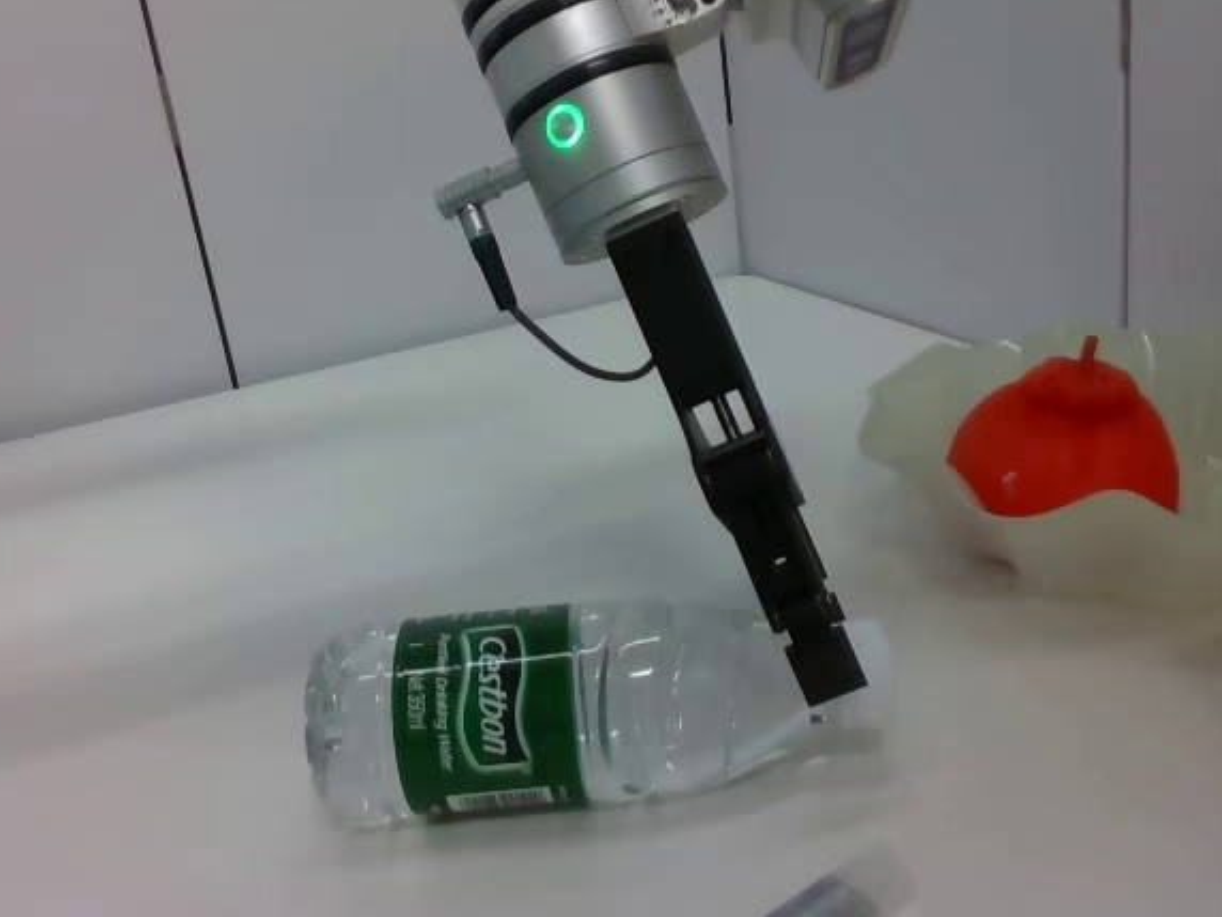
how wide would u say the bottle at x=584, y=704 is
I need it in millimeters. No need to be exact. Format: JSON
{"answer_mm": 61}
